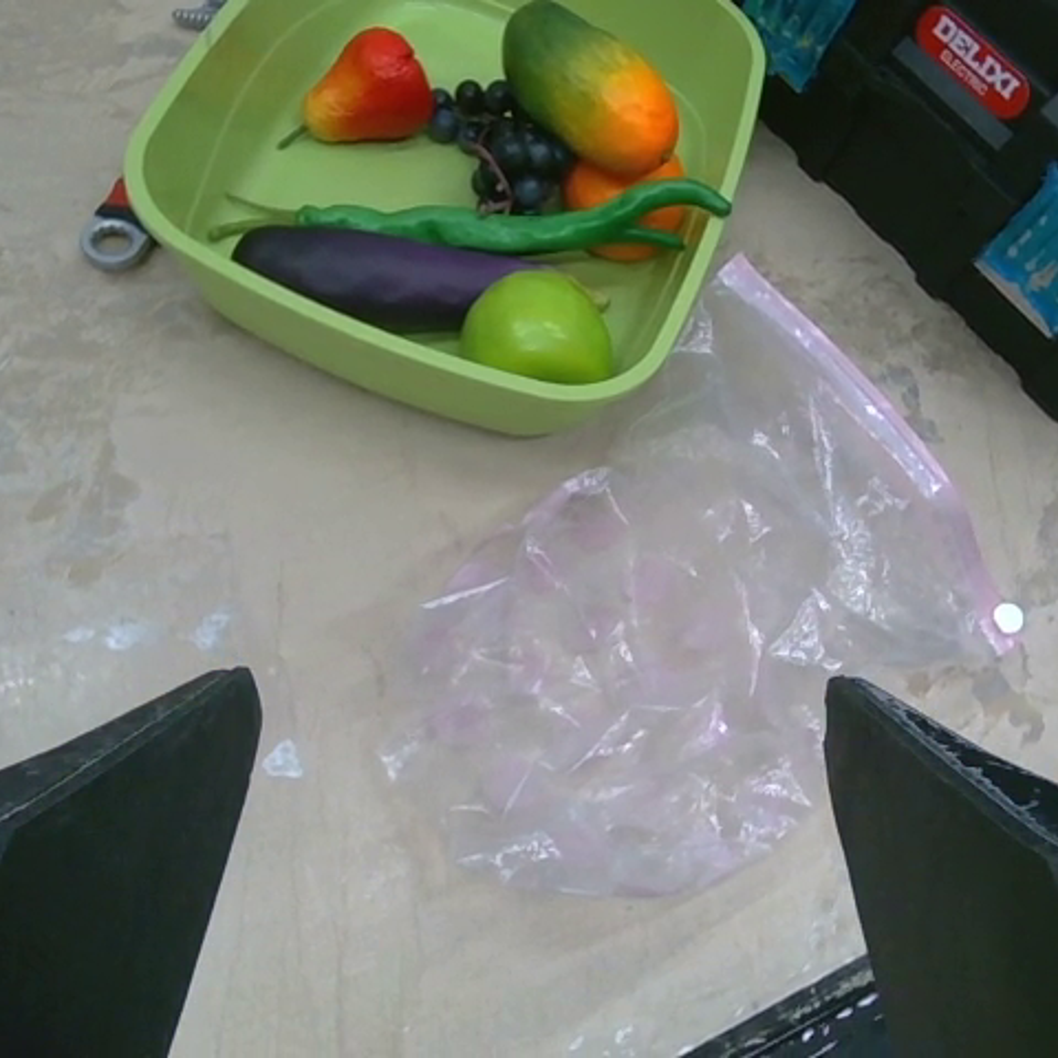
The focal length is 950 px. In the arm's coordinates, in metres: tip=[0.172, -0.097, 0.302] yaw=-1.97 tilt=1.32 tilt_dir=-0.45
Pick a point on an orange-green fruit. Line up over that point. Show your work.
Orange-green fruit: pixel (589, 87)
Where the gripper would land: (406, 900)
Error right in the image ≈ 0.052 m
Error up in the image ≈ 0.391 m
Image right, in the arm's axes = (cos(yaw), sin(yaw)) = (cos(-1.97), sin(-1.97)) = (-0.389, -0.921)
Image up, in the arm's axes = (-sin(yaw), cos(yaw)) = (0.921, -0.389)
Move = error right × image right + error up × image up = 0.052 × (-0.389, -0.921) + 0.391 × (0.921, -0.389) = (0.340, -0.200) m
Target = tip + move = (0.172, -0.097) + (0.340, -0.200) = (0.512, -0.297) m
Length of the move = √(0.340² + (-0.200)²) = 0.394 m
Lined up before the move (within 0.02 m)? 0.394 ≥ 0.02, so no
